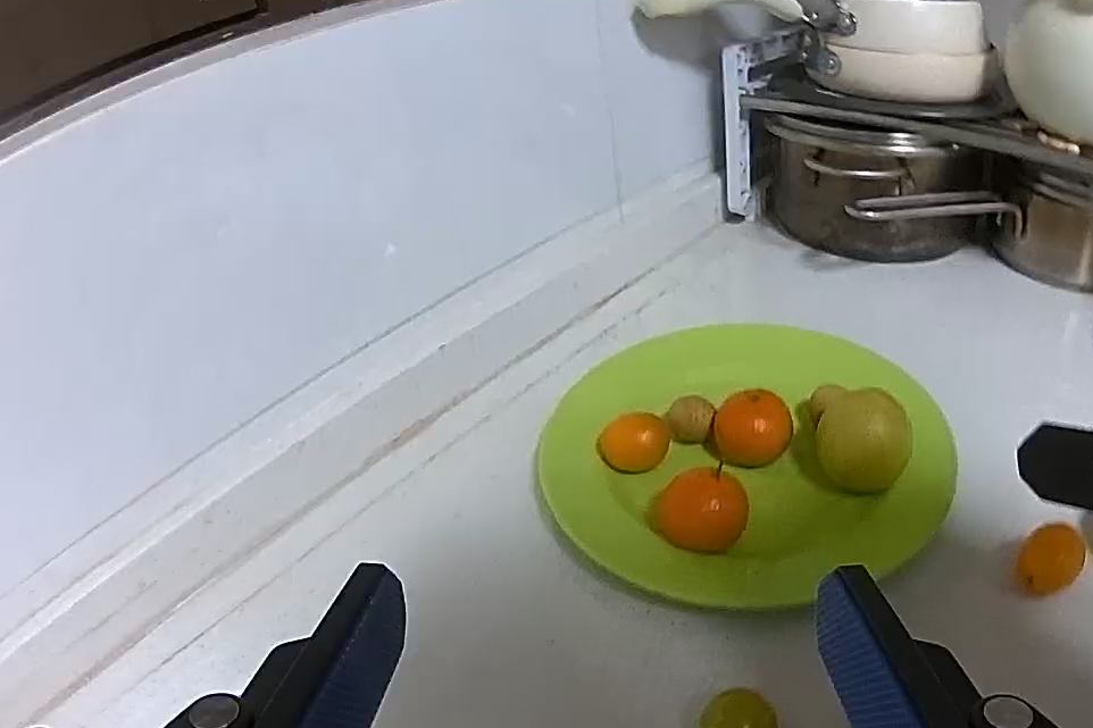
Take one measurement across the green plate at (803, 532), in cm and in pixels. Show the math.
Actual size ≈ 21.8 cm
Edges: (537, 467), (956, 467)
Size in the image = 956 - 537 = 419 px
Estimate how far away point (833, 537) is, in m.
0.31
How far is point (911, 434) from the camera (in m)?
0.35
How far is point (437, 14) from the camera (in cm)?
35.4
